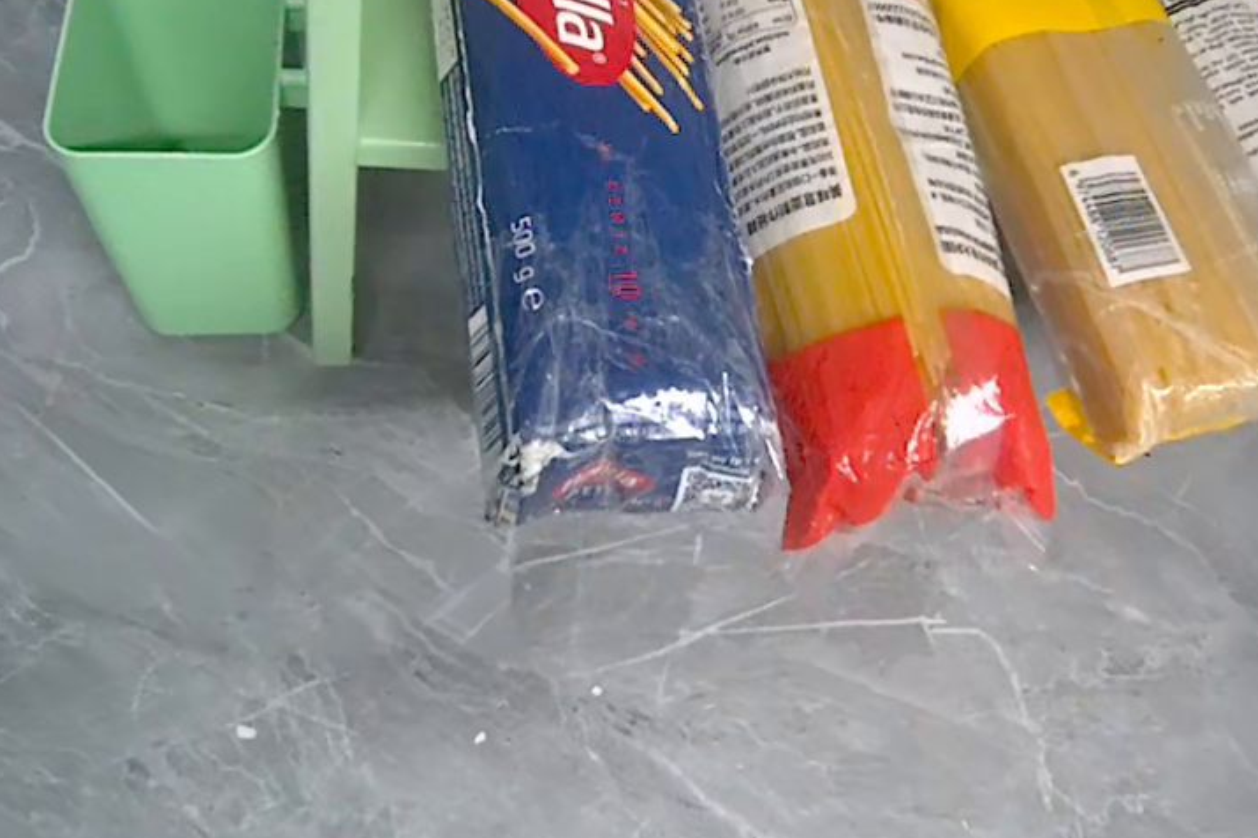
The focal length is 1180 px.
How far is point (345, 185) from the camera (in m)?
0.33
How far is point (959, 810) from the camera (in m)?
0.40
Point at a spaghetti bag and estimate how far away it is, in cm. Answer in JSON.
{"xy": [620, 363], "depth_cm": 25.9}
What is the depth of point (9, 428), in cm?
38.6
